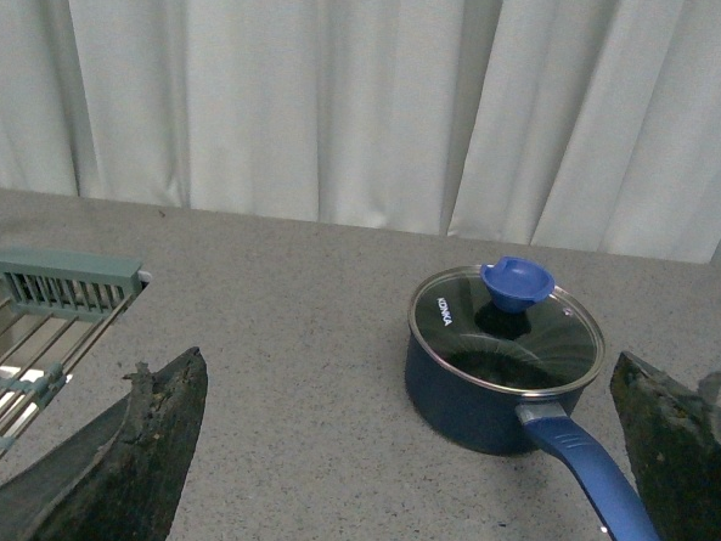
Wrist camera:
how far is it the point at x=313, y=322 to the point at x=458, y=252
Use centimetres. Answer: 26.0 cm
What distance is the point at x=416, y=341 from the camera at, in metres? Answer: 0.402 m
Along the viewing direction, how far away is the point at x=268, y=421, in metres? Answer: 0.423 m
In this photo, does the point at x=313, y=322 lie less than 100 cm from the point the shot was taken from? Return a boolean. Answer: true
